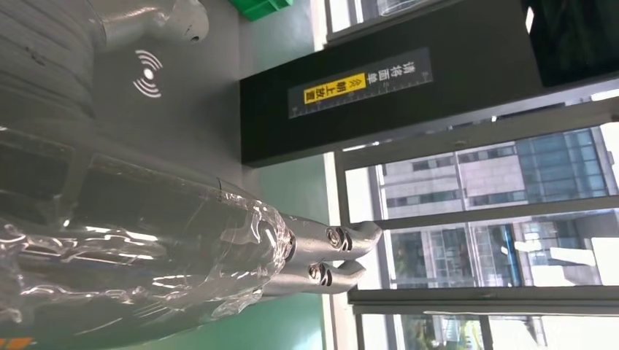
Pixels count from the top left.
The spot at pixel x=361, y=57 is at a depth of 17.3 inches.
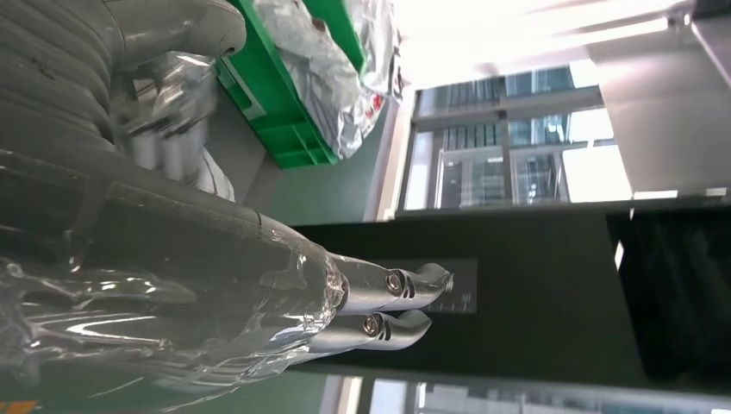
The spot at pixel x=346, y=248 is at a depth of 15.2 inches.
